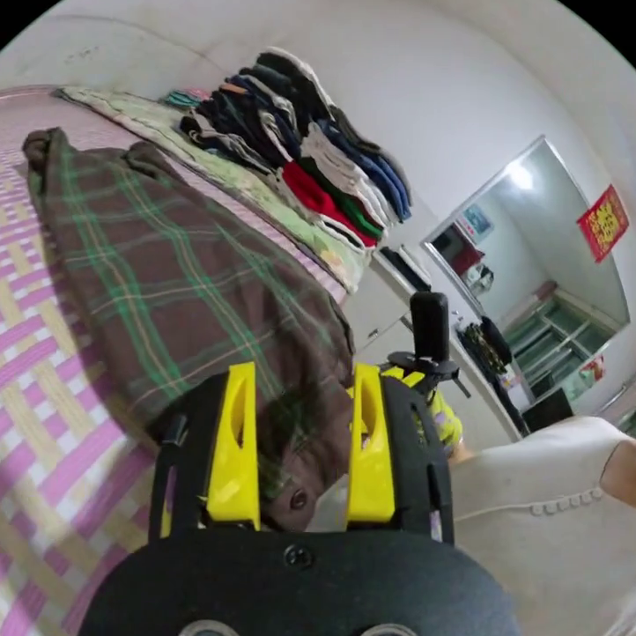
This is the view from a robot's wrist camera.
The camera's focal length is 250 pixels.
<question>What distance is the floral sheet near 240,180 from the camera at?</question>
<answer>approx. 64.0 cm</answer>
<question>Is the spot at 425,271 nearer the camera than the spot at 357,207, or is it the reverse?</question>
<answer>the spot at 357,207</answer>
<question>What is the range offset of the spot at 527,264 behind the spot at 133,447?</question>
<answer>approx. 283.7 cm</answer>
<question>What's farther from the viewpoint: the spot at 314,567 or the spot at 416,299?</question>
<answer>the spot at 416,299</answer>
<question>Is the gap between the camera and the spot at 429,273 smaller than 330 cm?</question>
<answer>yep</answer>
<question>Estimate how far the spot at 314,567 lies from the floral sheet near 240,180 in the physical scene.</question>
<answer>approx. 78.5 cm</answer>
